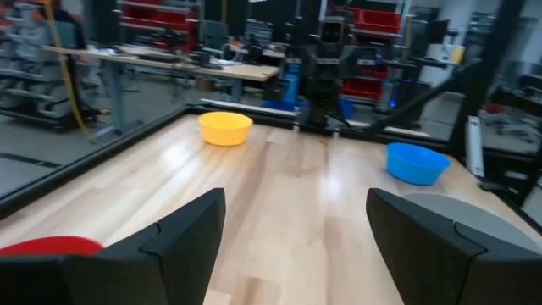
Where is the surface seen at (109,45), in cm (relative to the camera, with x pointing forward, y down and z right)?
(267.2, -107.7, -161.0)

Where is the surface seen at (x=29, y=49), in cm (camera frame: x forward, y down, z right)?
(225.0, -87.1, -202.1)

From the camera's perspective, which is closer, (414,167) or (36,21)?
(414,167)

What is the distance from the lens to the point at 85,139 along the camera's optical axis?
249.7 cm

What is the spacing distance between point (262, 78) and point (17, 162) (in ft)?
6.347

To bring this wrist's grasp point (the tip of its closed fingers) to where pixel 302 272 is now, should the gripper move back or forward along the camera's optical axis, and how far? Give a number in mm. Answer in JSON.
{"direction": "forward", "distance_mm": 192}

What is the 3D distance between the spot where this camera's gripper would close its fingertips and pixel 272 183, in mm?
365

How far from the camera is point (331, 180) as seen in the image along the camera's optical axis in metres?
0.506

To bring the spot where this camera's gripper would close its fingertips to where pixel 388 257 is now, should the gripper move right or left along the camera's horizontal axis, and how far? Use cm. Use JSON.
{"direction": "right", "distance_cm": 2.8}

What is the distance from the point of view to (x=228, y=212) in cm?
38.3

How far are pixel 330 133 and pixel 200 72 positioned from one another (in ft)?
5.260

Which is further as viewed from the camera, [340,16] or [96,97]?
[96,97]

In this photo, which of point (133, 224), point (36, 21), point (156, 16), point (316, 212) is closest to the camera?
point (133, 224)

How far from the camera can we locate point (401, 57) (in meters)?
3.876

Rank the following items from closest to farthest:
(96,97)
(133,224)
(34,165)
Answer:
(133,224) → (34,165) → (96,97)

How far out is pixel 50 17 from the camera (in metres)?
2.136

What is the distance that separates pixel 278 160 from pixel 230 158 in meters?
0.096

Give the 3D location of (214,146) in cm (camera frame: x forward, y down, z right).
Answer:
(58.0, -1.6, -12.4)

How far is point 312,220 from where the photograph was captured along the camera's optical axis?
390 mm

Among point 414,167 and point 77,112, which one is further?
point 77,112

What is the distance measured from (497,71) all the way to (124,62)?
226.2cm

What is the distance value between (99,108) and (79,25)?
0.814 metres

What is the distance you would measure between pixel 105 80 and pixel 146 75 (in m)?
1.785

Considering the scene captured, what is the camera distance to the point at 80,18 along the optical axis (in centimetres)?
231.6

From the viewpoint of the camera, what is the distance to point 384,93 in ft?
12.943

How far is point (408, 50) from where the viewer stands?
383.7 cm

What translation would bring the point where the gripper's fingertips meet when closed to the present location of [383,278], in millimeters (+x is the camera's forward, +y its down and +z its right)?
(197, 120, 113)
